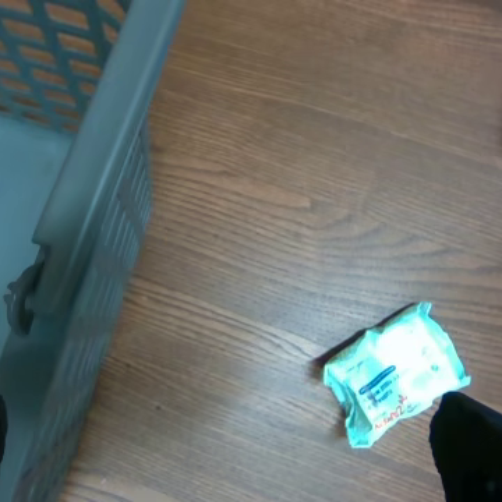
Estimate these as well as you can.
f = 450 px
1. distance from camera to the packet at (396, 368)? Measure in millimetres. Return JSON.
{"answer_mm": 367}
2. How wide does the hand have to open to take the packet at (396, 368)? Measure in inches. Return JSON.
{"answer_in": 4.1}
